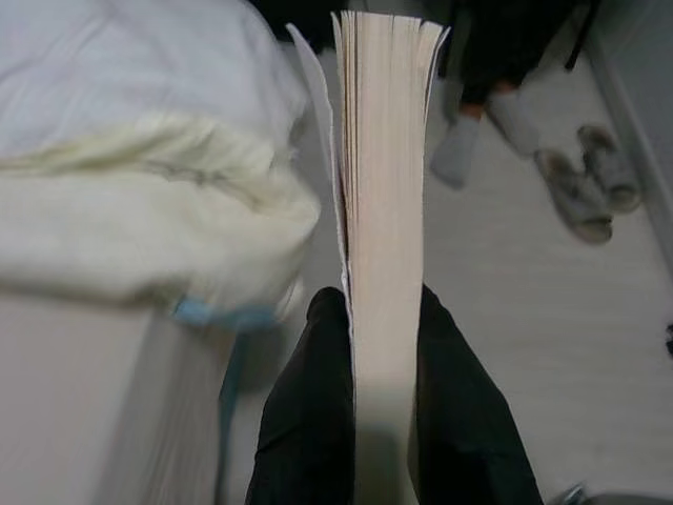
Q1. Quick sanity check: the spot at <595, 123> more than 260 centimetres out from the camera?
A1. no

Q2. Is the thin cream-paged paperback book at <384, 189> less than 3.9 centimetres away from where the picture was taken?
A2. no

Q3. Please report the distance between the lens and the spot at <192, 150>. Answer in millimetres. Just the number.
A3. 342

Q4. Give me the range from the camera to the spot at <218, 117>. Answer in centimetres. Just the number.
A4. 36.0

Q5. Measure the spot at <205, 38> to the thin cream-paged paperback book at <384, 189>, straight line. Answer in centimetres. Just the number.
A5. 50.3

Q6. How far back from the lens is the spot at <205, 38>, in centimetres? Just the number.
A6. 49.9

